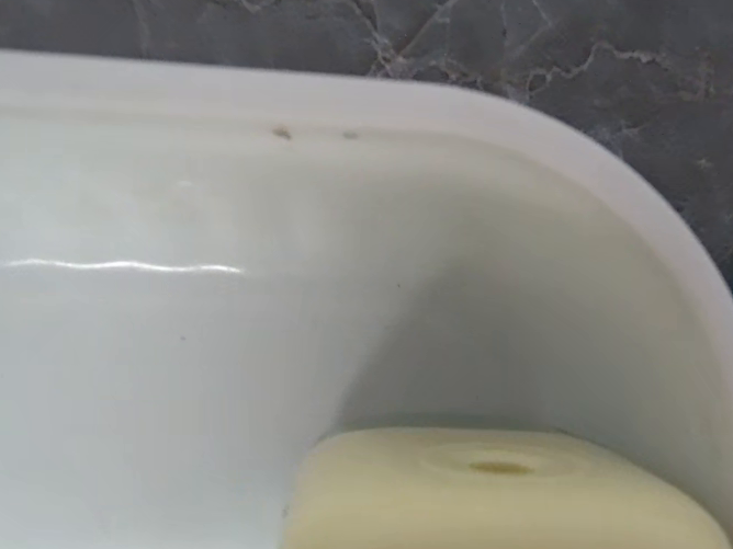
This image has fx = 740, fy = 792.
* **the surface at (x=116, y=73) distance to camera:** 9.3 centimetres.
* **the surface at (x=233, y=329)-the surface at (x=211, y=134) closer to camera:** The surface at (x=211, y=134).
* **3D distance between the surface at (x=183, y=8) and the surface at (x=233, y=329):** 6.1 centimetres.
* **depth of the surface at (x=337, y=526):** 8.0 centimetres.
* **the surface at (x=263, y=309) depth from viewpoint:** 15.2 centimetres.
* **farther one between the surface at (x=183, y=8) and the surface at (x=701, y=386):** The surface at (x=183, y=8).
